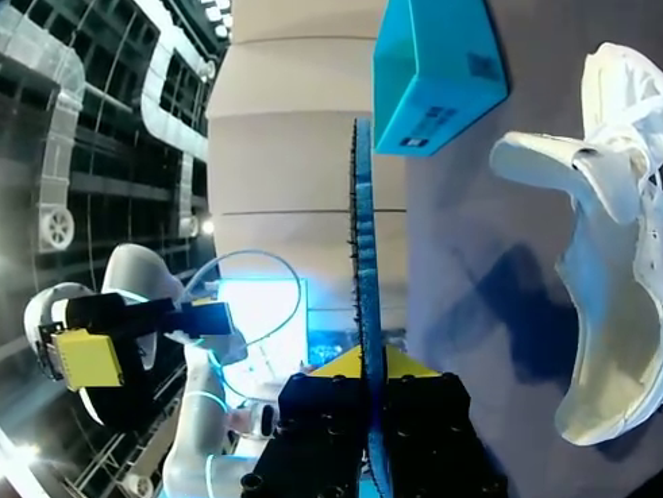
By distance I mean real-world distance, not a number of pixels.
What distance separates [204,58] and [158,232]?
4.32m

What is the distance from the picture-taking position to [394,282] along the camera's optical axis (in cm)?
203.5

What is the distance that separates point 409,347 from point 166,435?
22.456 feet

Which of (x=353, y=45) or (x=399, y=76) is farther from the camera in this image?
(x=353, y=45)

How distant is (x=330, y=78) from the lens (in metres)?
1.71

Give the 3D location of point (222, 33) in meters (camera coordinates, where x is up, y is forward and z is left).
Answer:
(4.968, 4.915, 2.821)

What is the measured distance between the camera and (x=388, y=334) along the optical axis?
85.25 inches

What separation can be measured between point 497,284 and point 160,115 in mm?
6480

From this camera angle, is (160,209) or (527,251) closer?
(527,251)

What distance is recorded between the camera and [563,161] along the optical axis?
74mm

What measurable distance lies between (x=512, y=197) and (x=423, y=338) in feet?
1.73

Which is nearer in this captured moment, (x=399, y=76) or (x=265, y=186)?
(x=399, y=76)

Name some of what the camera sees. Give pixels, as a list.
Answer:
- white shoe (640, 275)

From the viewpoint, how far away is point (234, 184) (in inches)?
73.16

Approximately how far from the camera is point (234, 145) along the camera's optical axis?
5.800 ft

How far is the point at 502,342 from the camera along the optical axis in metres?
0.35

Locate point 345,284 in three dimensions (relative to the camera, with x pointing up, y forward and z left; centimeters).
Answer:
(-25.2, 203.7, -9.5)

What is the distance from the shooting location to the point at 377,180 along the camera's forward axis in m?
1.83
